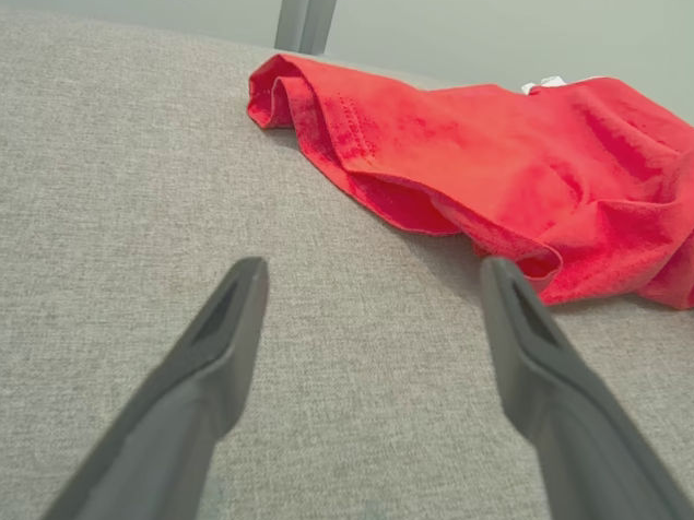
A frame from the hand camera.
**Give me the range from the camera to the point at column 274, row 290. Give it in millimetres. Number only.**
195

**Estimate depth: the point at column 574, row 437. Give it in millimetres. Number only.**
69

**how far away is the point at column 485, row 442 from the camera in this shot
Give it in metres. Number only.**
0.174

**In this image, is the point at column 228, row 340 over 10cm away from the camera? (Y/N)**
N.

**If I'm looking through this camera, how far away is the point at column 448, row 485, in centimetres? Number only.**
16.2

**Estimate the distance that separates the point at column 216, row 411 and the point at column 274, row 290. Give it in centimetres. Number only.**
11.6

